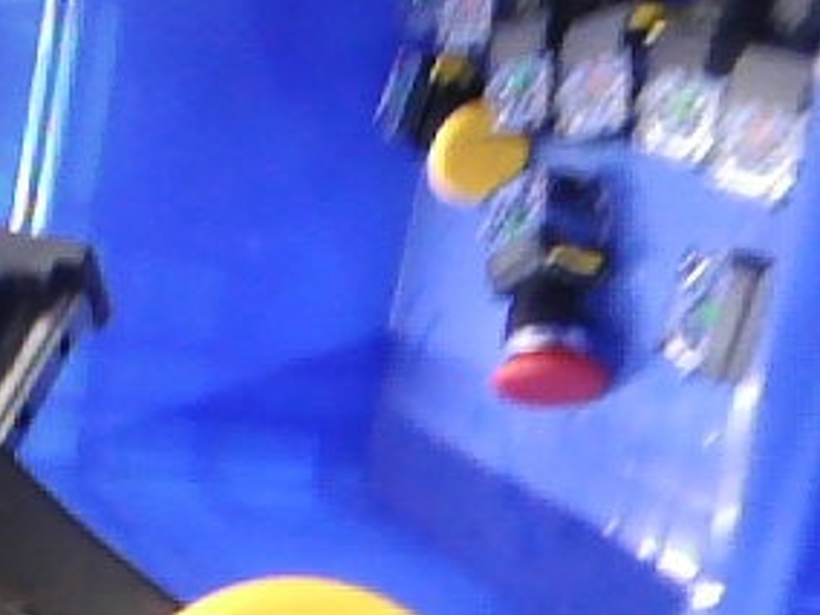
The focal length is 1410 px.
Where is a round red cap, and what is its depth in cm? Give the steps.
Position in the image: (550, 376)
Opposite edges: (492, 376), (610, 376)
Size in the image = 610 - 492 = 118 px
True size ≈ 3.8 cm
Distance = focal length * true size / size in the image = 1410 * 3.8 / 118 = 45.4 cm
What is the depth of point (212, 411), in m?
0.58
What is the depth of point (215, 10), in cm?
55.7
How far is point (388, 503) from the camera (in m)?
0.58
